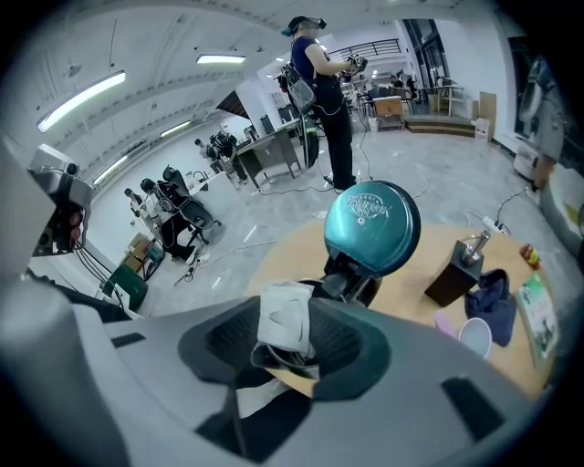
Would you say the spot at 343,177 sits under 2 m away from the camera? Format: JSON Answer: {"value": true}
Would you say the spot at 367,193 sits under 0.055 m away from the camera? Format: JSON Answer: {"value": false}
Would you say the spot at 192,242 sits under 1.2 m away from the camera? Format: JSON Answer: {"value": false}
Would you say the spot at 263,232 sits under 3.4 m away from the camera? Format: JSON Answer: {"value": true}
